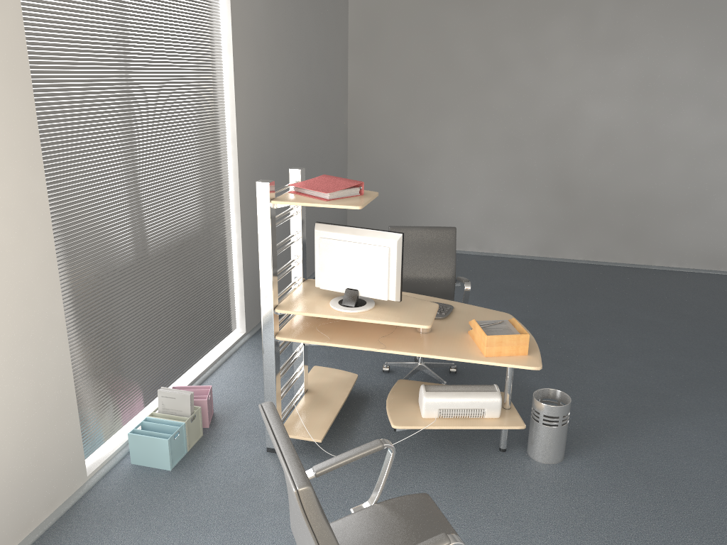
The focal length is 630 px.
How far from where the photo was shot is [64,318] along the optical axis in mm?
3029

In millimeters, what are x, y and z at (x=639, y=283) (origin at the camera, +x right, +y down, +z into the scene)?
(2921, 117, 6668)

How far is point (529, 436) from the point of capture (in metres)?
3.62

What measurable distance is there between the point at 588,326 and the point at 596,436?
6.06 ft

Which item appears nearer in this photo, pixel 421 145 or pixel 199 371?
pixel 199 371

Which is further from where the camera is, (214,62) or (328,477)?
(214,62)

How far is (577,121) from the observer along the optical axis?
6953 mm

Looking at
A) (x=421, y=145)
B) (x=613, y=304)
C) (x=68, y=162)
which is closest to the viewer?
(x=68, y=162)

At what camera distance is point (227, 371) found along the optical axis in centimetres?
459

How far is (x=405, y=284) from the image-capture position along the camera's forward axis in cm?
450

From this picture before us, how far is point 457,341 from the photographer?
336cm

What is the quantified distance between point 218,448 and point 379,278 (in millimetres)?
1403

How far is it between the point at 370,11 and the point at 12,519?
20.2 ft

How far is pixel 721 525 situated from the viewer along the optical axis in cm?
309

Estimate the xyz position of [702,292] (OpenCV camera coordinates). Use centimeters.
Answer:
(346, 20, 643)

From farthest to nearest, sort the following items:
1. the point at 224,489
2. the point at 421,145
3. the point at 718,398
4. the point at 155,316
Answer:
the point at 421,145 → the point at 718,398 → the point at 155,316 → the point at 224,489

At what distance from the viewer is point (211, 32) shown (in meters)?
4.31

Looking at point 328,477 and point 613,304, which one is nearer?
point 328,477

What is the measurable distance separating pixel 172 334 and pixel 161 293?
1.06ft

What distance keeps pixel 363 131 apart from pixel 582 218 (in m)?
2.75

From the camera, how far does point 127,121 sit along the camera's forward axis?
137 inches

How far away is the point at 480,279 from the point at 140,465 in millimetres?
4186

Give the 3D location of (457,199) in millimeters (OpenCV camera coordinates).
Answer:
(1125, -870, 7531)
